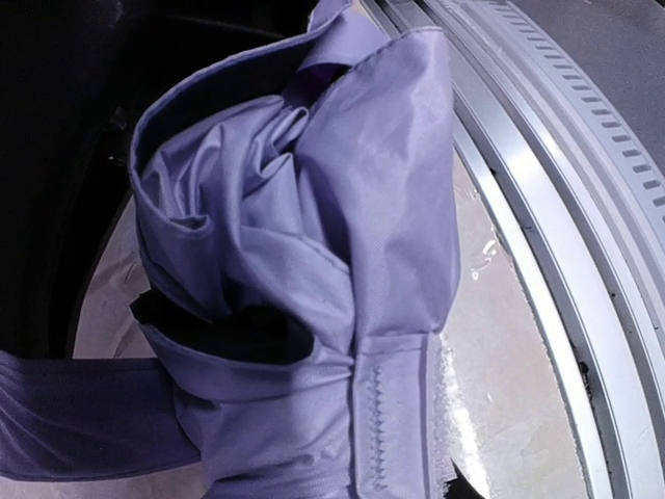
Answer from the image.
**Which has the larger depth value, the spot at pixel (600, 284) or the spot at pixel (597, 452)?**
the spot at pixel (600, 284)

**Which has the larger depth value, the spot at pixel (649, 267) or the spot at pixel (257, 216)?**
the spot at pixel (649, 267)

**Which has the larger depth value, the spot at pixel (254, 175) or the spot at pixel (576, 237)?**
the spot at pixel (576, 237)

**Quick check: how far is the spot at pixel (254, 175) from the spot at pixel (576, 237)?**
roughly 5.4 in

